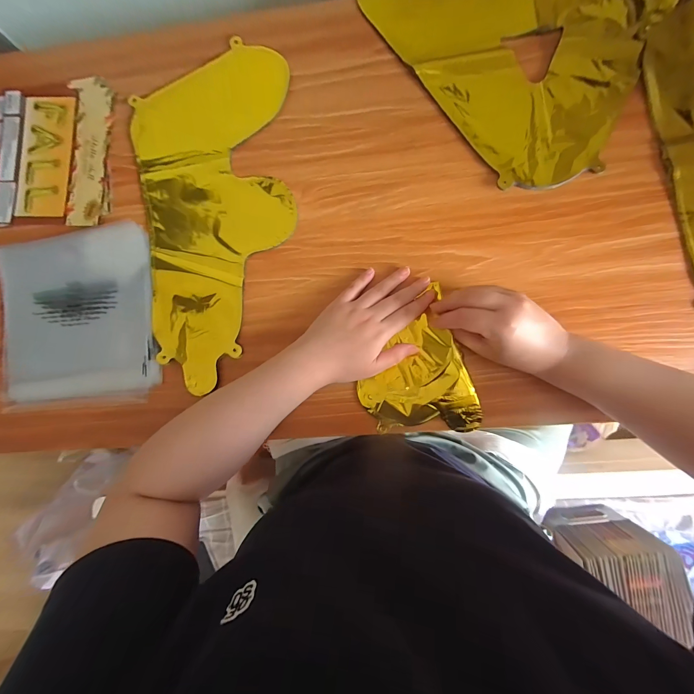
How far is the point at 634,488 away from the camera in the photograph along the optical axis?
24.69 inches

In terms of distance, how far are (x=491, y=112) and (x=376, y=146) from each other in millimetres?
140

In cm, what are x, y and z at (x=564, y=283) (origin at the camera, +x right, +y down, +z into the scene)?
(25.3, -7.4, 34.8)

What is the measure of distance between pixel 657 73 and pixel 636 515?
78.7cm

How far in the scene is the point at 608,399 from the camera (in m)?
0.301

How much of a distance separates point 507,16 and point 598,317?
0.375 m

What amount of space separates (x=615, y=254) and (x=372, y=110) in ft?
1.115

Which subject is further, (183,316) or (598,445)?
(598,445)

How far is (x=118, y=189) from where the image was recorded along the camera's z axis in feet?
1.282

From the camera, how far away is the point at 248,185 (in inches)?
14.93

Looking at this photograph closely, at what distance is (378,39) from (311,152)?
167mm

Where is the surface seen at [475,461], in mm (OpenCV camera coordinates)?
(230, 205, 535)

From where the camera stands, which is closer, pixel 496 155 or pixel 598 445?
pixel 496 155

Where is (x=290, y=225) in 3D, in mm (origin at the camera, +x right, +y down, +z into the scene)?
(-72, -153, 375)

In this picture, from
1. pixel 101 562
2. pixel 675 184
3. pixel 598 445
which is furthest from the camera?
pixel 598 445

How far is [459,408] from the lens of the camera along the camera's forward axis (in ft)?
1.101

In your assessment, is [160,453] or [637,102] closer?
[160,453]

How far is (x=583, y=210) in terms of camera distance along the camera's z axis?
346 millimetres

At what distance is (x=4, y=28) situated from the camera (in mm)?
530

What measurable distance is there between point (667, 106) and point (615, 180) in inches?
4.07

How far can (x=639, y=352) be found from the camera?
1.107 feet

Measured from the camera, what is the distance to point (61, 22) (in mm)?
595

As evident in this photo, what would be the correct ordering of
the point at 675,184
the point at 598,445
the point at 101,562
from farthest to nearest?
1. the point at 598,445
2. the point at 675,184
3. the point at 101,562
